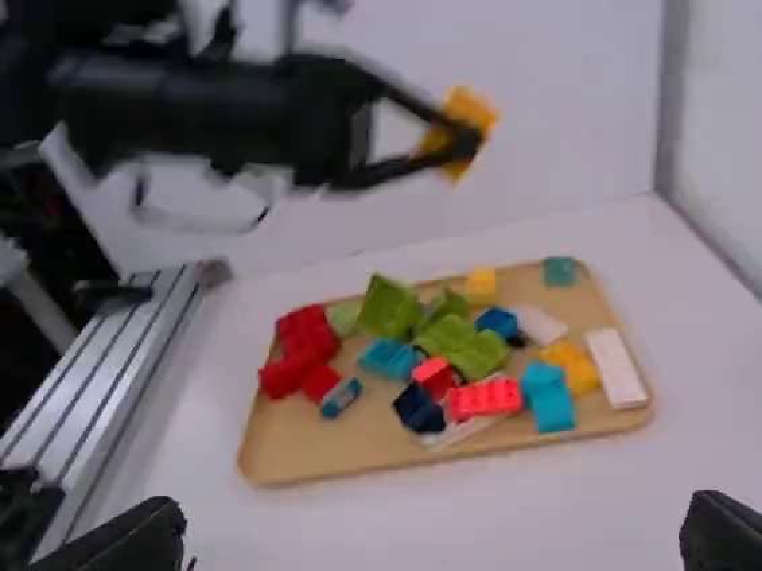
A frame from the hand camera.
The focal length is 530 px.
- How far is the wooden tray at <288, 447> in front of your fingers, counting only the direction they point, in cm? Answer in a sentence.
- The forward distance from the fingertips along the approach axis to the wooden tray at <288, 447> is 33.0 cm.
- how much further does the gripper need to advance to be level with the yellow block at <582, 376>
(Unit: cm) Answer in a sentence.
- The fingertips would draw level with the yellow block at <582, 376> after a forward move of 34.2 cm.
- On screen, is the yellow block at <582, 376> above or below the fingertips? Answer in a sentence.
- In the photo, the yellow block at <582, 376> is above the fingertips.
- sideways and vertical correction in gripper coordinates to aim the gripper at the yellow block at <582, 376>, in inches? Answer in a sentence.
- Aligning the claw with the yellow block at <582, 376> in gripper coordinates takes 5.2 in to the right and 6.8 in down.
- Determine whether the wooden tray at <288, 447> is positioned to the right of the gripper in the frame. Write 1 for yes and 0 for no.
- 0
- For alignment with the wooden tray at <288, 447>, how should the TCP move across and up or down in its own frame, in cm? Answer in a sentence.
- To center the wooden tray at <288, 447> on the tool axis, the gripper moves 13.8 cm to the left and 24.6 cm down.
